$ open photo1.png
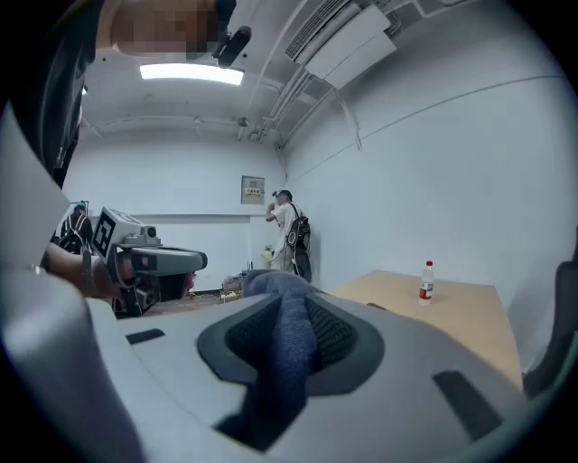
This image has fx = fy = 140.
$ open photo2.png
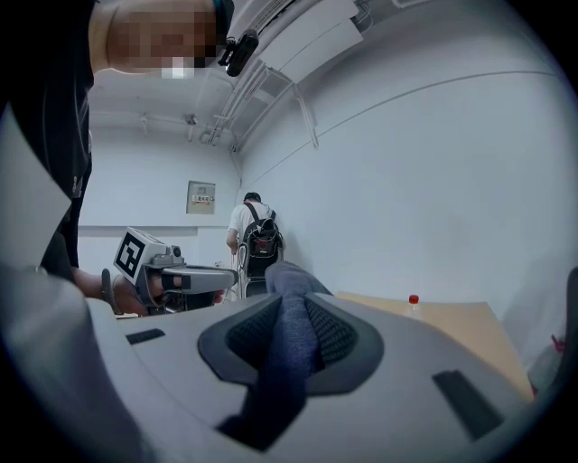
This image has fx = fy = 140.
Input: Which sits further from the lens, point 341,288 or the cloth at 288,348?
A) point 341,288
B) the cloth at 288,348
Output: A
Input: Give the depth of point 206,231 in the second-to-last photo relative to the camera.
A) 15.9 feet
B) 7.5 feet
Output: B
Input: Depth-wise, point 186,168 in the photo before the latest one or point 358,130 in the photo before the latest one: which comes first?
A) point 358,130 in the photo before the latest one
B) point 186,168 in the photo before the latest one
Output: A
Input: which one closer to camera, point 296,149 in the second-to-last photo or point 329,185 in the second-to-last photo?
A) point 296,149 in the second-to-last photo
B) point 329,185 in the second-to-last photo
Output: B
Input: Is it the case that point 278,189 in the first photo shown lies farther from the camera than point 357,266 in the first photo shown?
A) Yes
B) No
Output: A
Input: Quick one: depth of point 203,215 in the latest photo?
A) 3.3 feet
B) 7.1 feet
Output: B
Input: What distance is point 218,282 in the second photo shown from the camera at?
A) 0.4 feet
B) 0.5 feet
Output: B
